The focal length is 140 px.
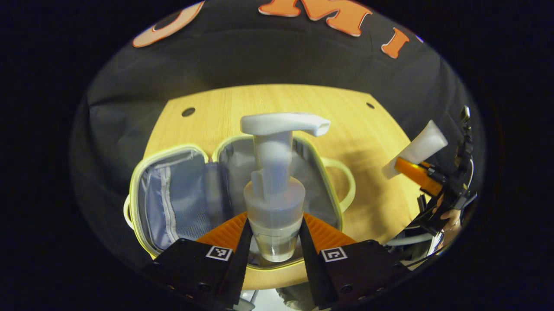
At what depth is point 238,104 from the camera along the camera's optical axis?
1.557ft

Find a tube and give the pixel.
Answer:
(418, 147)

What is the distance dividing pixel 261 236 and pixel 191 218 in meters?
0.198

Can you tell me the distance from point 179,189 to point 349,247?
0.323m

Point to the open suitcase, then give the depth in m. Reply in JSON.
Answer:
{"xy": [182, 194], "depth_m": 0.243}

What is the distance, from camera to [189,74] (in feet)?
1.182

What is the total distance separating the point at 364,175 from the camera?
1.113 ft

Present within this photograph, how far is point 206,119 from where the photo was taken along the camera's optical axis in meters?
0.414

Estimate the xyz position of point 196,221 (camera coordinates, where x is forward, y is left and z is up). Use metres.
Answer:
(0.213, 0.158, -0.142)

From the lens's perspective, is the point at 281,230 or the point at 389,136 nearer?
the point at 281,230

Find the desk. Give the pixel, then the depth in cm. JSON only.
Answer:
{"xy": [268, 99], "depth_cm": 50.7}

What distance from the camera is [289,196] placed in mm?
94

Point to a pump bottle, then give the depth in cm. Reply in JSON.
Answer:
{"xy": [275, 181], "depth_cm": 8.9}

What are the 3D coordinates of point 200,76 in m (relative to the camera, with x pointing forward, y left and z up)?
(0.390, 0.297, 0.366)

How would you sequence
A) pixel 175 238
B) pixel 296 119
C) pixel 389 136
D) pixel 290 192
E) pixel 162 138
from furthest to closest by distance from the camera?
1. pixel 389 136
2. pixel 162 138
3. pixel 175 238
4. pixel 290 192
5. pixel 296 119

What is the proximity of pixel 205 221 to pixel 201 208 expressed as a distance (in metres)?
0.030

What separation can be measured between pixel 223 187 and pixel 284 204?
0.197 metres

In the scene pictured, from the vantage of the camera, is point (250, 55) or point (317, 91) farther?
point (317, 91)

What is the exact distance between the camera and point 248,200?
3.73 inches

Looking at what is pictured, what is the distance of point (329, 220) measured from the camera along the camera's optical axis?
8.75 inches

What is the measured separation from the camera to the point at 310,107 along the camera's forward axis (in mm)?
500
